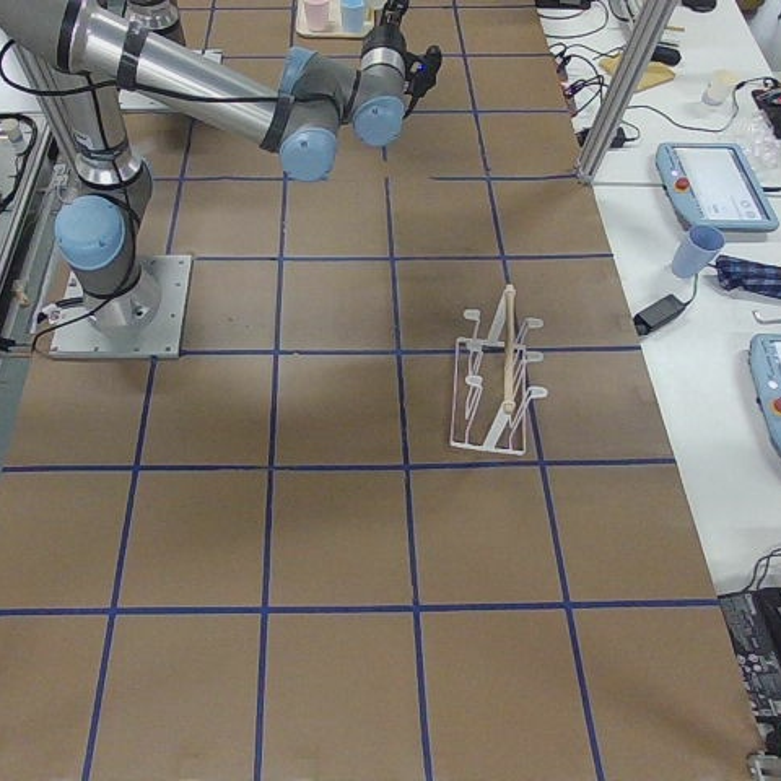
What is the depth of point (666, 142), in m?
1.545
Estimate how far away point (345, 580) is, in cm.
96.6
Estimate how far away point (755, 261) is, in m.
1.357
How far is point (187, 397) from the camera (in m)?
1.134
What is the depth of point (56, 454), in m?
1.074
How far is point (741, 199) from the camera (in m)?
1.450
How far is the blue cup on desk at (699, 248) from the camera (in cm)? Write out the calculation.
Edge pixels: (686, 274), (712, 223)
Actual size ≈ 12.4 cm
Size in the image = √((712 − 686)² + (274 − 223)²) = 57 px
Focal length ≈ 600 px
Distance = focal length × actual size ÷ size in the image = 600 × 12.4 ÷ 57 = 130.5 cm
